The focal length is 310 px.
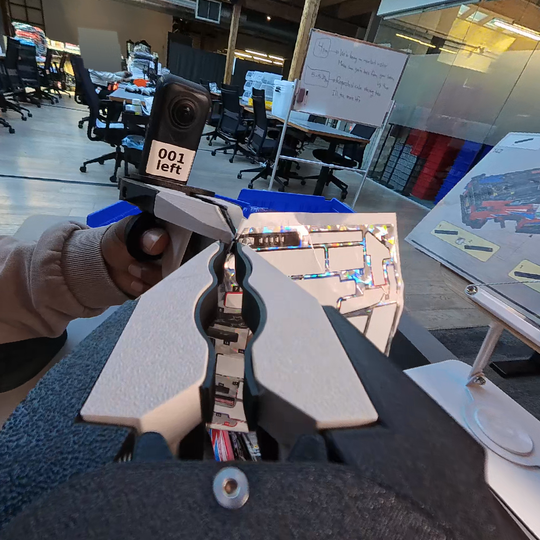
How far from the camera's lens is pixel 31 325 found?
0.302 m

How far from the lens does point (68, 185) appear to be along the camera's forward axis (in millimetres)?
2590

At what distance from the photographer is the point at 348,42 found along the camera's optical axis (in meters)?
2.696

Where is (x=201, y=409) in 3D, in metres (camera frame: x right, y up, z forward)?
(-0.017, -0.033, 0.070)

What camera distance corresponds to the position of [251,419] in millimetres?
80

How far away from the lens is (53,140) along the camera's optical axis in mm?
3672

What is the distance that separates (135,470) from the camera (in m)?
0.049

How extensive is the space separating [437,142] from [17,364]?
17.510ft

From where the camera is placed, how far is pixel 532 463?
403 millimetres

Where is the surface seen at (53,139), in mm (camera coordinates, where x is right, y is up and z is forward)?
(-2857, 1703, 3672)

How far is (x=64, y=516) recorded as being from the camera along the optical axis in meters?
0.042

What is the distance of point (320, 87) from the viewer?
2833 mm

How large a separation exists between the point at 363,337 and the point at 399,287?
114mm

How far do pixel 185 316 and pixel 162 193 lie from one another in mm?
117

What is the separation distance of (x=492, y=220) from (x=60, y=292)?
512mm

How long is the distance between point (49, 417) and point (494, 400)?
582 millimetres

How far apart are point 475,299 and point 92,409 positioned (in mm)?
442

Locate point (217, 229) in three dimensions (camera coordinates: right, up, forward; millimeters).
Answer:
(-29, 21, 155)
